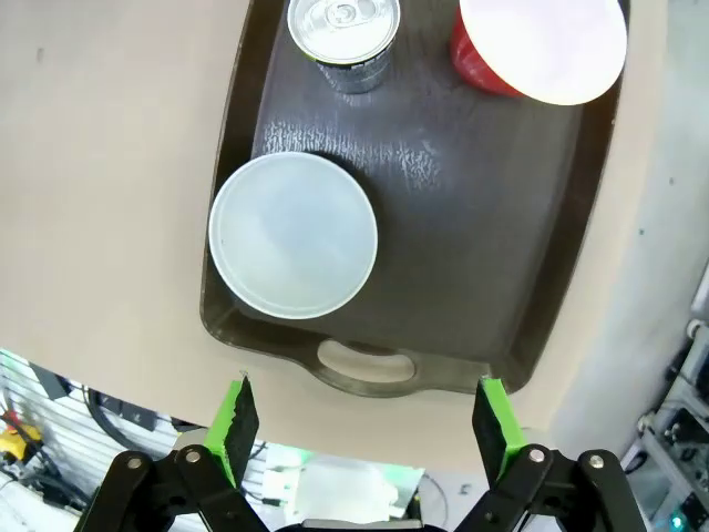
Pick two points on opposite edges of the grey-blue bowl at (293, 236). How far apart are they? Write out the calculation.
Real size ≈ 11.5 cm
Edges: (293, 152), (293, 319)
Size in pixels = 319 - 152 = 167 px
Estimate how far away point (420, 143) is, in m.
0.287
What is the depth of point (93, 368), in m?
0.368
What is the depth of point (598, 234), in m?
0.308
